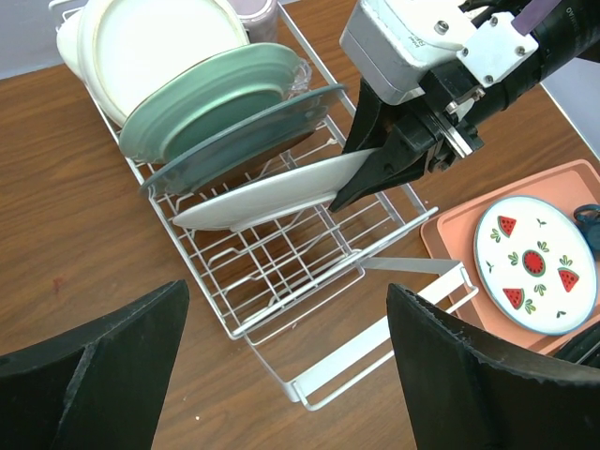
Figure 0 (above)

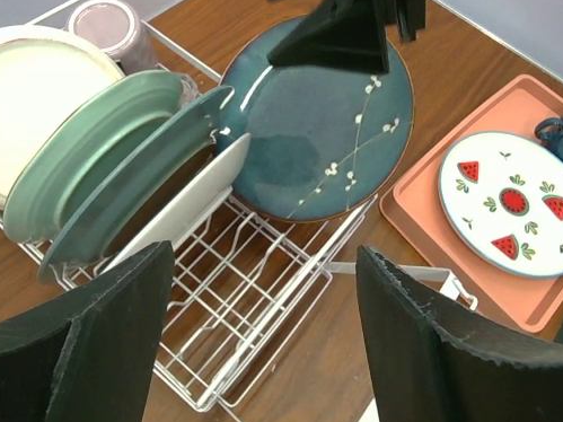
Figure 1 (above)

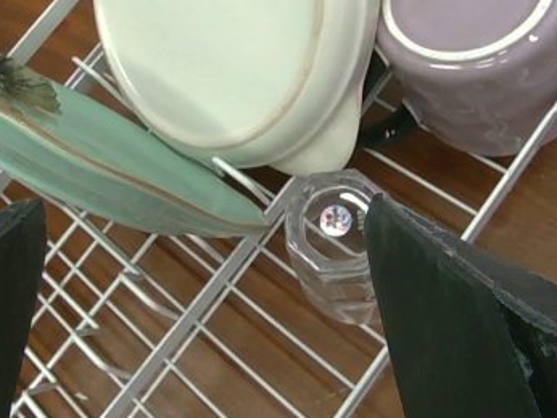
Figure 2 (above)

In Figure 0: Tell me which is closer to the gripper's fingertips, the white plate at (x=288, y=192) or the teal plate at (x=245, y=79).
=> The white plate.
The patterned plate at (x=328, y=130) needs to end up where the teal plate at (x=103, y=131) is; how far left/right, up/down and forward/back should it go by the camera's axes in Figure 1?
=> Left by 6.9 in, down by 0.6 in, back by 4.9 in.
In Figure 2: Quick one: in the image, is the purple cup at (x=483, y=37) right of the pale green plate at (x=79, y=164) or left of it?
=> Right.
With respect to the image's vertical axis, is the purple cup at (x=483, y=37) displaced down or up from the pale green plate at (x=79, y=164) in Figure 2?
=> Up.
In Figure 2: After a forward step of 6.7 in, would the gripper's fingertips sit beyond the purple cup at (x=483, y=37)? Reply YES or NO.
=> YES.
